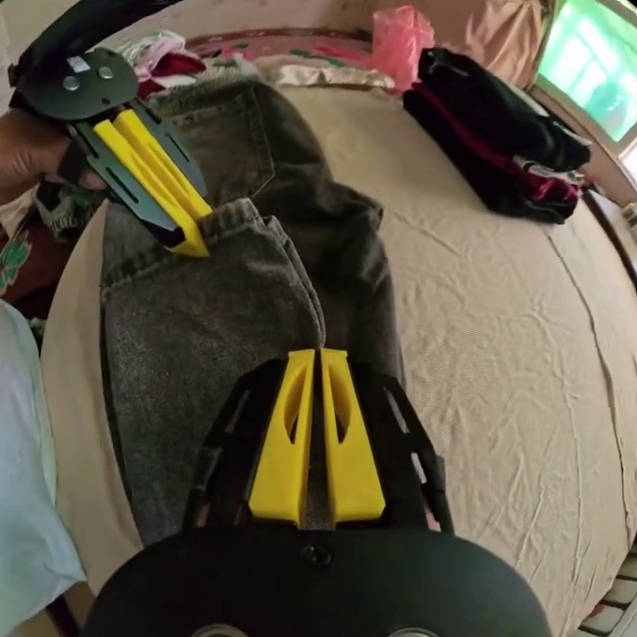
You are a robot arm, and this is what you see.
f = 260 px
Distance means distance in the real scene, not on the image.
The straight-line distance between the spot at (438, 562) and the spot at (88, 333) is 30.2 cm.
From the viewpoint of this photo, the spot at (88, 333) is 20.0 cm away.
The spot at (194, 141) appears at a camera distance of 27.3 cm.
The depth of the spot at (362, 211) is 24.3 cm.
